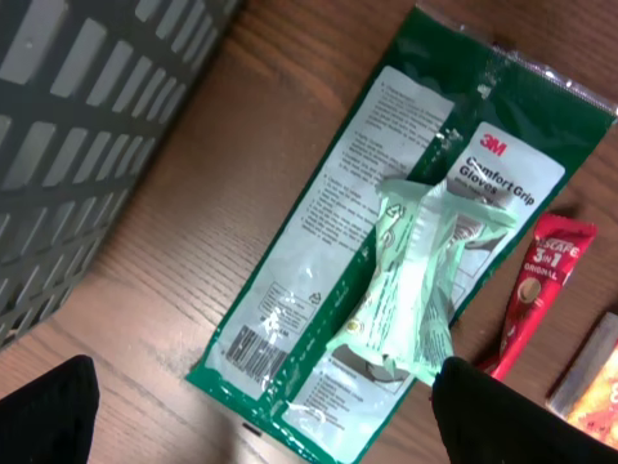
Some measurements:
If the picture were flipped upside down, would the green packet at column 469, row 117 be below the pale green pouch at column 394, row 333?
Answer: Yes
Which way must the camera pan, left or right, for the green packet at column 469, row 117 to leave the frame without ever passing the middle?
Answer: Left
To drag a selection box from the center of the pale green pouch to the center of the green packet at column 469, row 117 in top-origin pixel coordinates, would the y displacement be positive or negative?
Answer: Negative
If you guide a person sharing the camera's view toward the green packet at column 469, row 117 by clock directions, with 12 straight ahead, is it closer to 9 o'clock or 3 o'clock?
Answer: 3 o'clock
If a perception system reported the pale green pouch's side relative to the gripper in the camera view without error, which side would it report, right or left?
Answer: Right
